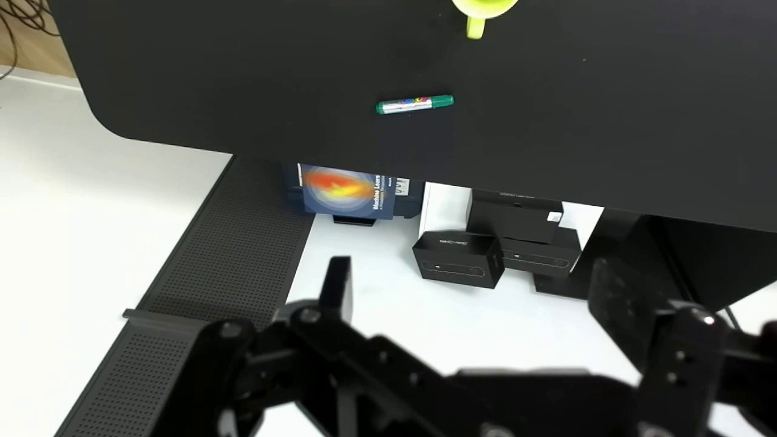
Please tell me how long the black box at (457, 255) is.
8.6 inches

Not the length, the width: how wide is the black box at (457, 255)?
4.9 inches

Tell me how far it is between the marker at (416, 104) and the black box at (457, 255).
18.4 inches

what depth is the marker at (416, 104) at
26.9 inches

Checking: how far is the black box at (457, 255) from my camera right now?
41.4 inches

